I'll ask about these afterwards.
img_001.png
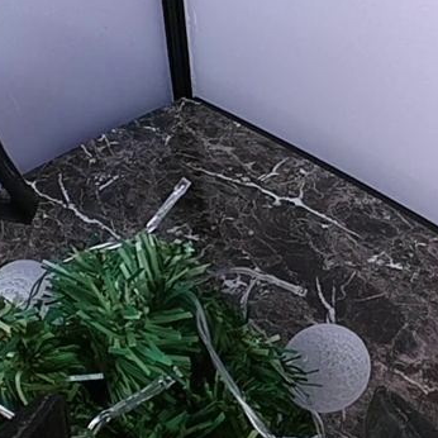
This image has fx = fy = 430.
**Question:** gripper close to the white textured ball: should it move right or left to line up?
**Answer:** right

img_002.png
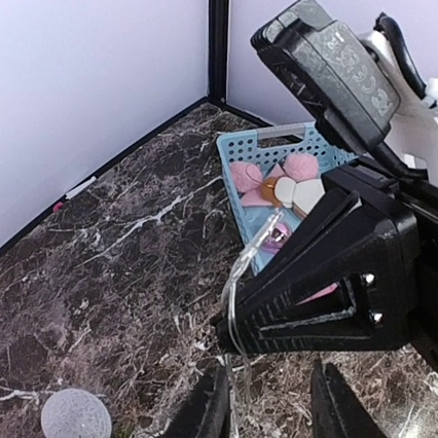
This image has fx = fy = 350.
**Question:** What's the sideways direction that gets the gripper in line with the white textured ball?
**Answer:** left

